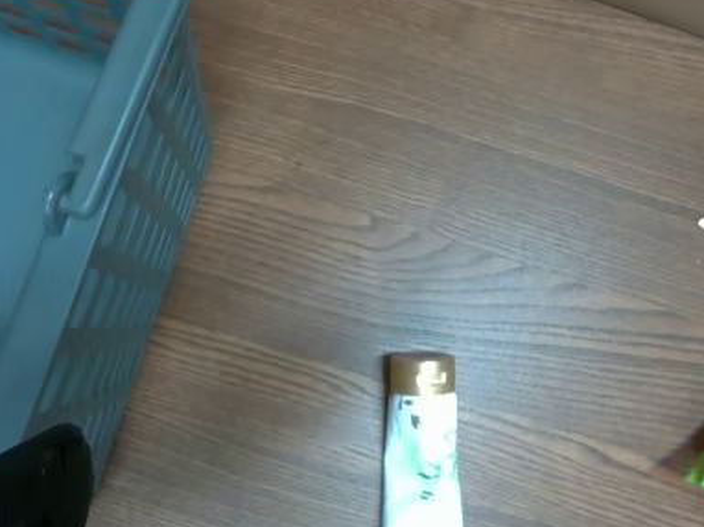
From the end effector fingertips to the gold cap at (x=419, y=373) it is 339 mm.
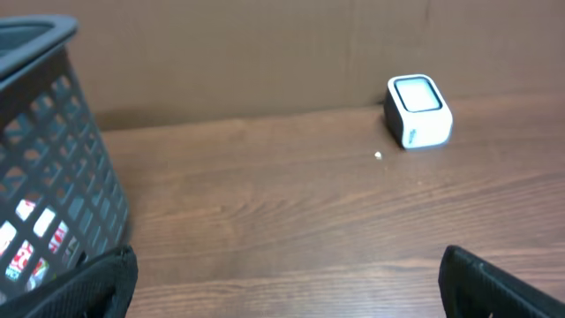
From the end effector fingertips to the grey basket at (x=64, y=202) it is 270 mm.
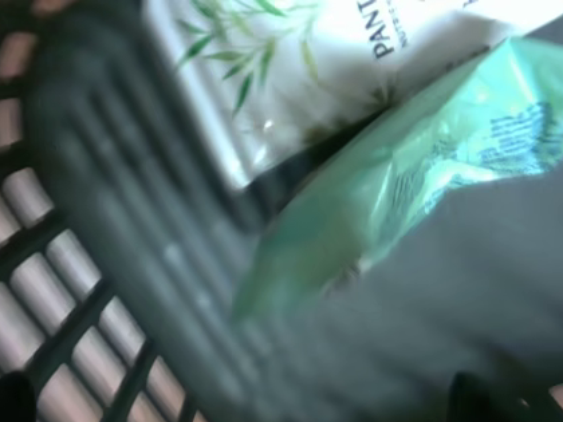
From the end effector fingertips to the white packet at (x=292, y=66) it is 110 mm.
